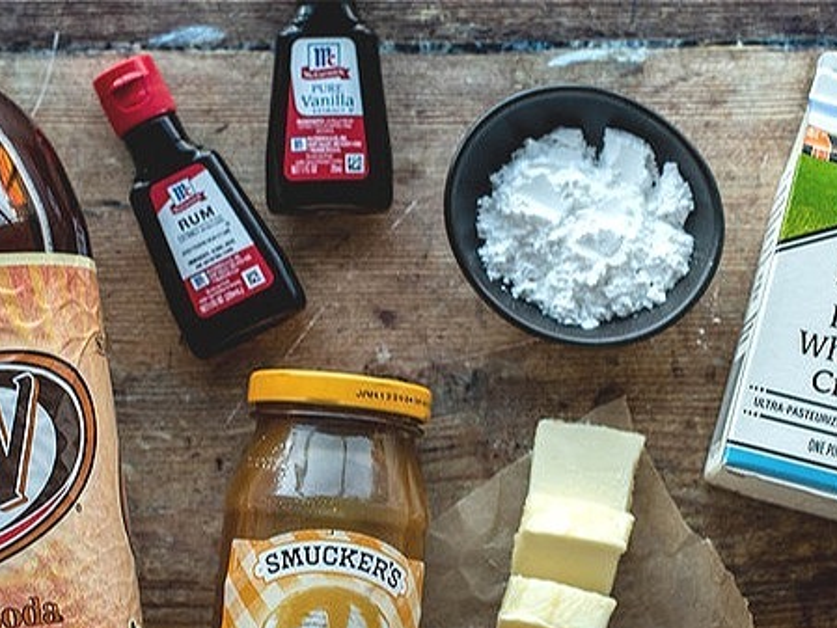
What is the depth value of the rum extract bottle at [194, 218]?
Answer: About 744 mm
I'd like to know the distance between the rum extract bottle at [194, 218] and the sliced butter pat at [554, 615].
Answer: About 177 mm
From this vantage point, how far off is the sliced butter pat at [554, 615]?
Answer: About 719 mm
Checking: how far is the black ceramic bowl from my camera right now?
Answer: About 747 mm
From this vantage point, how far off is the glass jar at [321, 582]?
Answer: About 697 mm
